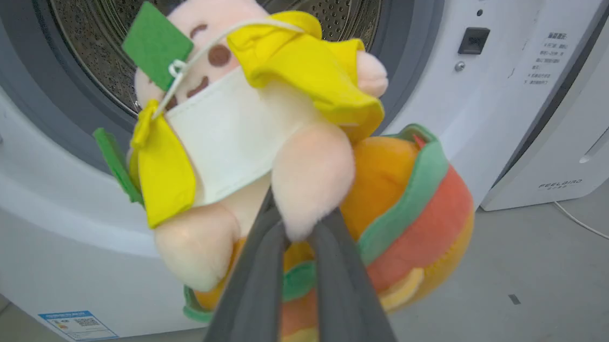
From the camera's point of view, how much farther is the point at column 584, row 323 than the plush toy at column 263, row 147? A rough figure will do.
Approx. 16 inches
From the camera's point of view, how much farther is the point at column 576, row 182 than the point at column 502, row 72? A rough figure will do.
Approx. 18 inches
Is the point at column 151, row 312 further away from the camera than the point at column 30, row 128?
Yes
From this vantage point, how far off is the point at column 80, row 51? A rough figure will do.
Approx. 10 inches
